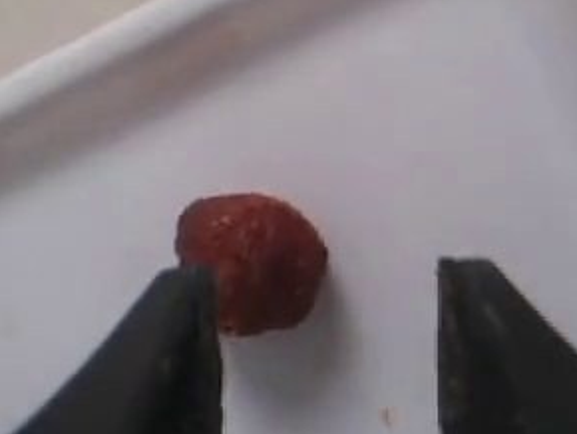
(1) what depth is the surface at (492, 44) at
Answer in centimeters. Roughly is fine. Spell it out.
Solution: eighteen centimetres
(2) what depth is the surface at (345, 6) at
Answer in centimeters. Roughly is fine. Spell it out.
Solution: eighteen centimetres
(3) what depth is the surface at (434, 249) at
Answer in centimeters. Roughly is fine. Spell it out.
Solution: nineteen centimetres
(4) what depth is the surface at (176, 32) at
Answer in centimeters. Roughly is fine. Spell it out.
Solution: eighteen centimetres
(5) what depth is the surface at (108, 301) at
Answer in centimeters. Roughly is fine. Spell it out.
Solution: nineteen centimetres
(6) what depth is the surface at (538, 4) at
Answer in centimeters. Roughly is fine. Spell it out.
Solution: eighteen centimetres
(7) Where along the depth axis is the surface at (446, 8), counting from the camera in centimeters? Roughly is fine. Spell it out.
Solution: eighteen centimetres
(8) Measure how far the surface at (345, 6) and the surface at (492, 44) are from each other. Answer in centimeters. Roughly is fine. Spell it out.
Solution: three centimetres
